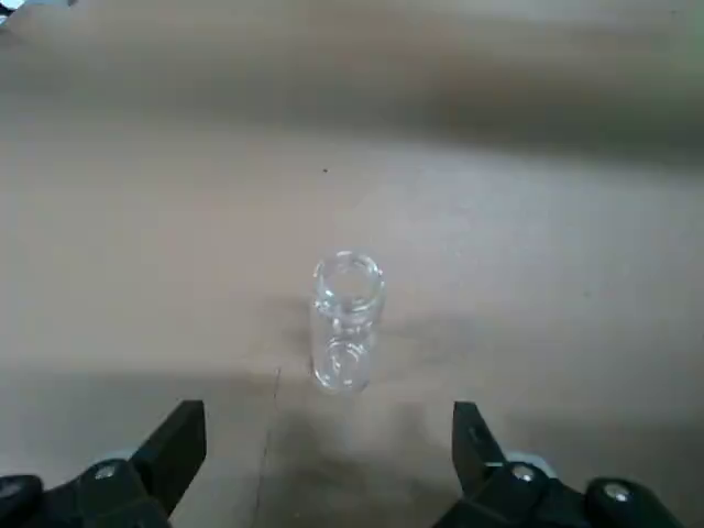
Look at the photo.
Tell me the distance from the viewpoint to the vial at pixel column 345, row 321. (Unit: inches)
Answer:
~7.0 inches
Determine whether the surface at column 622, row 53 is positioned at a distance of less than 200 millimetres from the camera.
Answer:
no
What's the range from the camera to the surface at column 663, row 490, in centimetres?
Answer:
~17.4 centimetres
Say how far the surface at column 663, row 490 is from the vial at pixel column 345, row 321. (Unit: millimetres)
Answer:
~148 millimetres
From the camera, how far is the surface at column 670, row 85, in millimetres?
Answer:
~359 millimetres
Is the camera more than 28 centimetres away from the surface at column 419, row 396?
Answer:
no
